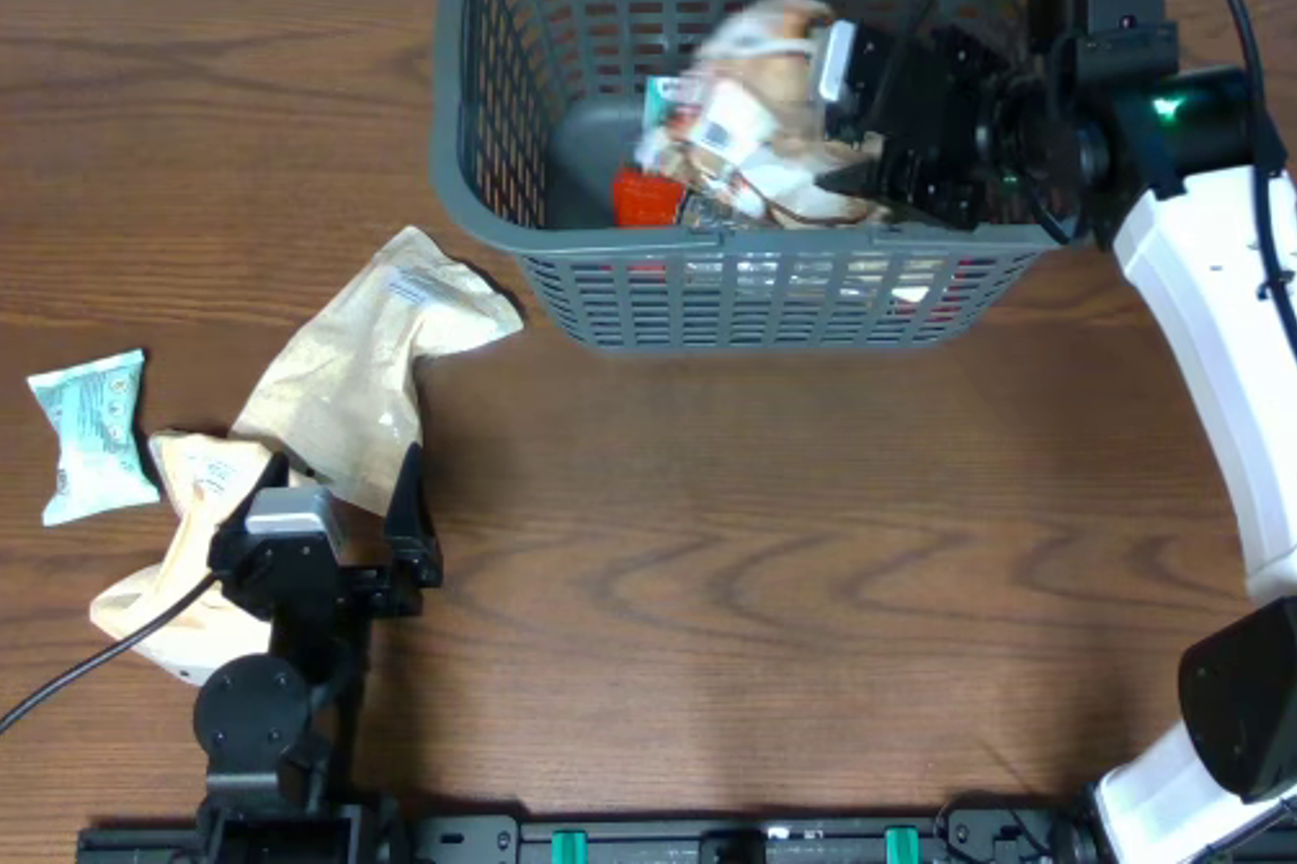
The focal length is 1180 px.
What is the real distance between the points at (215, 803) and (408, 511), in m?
0.187
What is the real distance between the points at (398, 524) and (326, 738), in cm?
13.0
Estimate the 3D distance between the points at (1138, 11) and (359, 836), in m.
0.581
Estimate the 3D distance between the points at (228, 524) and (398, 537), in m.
0.103
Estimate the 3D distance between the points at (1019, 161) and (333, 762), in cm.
49.3
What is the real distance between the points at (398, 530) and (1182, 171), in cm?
46.0
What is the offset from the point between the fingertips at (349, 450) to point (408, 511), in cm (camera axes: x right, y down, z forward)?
5.0, 3.5, -4.9
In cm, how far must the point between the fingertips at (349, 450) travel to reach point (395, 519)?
7.9
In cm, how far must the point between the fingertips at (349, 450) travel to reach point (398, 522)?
8.2
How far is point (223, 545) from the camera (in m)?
0.687
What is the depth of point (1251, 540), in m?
0.477
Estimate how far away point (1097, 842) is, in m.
0.704
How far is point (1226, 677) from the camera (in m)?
0.480
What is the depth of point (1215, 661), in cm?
48.7
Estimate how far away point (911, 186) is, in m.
0.648
